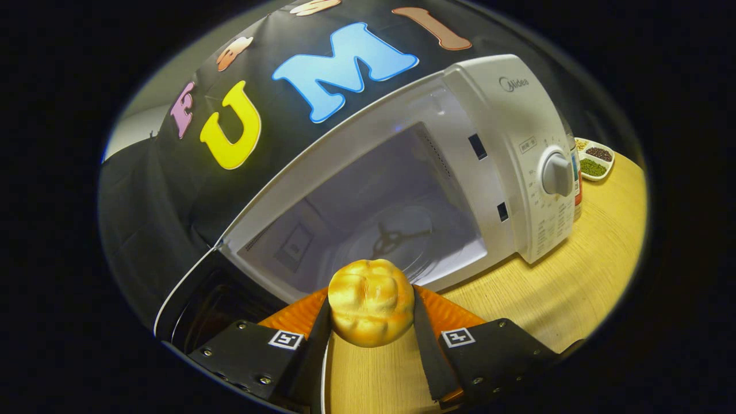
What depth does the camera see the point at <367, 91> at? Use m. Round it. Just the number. 0.37
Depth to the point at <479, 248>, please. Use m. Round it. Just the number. 0.19
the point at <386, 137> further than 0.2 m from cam no
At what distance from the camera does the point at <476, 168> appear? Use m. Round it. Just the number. 0.12
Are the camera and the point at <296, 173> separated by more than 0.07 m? yes
